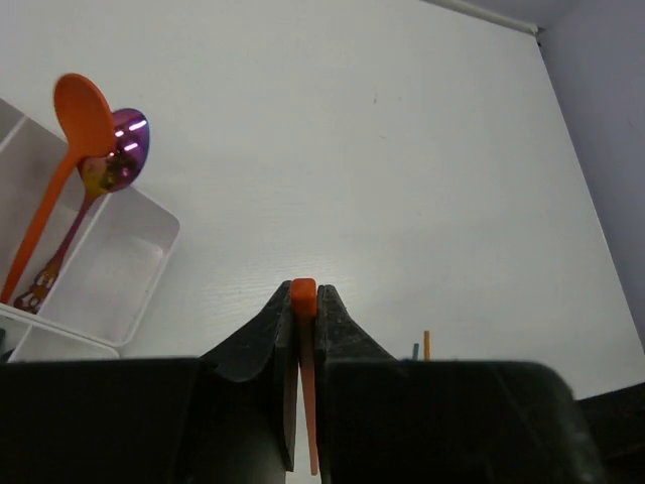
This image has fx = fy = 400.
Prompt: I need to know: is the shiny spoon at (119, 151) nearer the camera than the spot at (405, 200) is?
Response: yes

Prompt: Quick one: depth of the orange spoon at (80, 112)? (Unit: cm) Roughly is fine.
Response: 20

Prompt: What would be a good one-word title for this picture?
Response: Tidying

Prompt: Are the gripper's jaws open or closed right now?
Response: The gripper is closed on a thin orange object.

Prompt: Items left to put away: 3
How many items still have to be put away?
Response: There are 3 items left to put away.

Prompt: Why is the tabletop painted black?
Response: It isn't black; it's white.

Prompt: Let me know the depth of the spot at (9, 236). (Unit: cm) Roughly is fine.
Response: 24

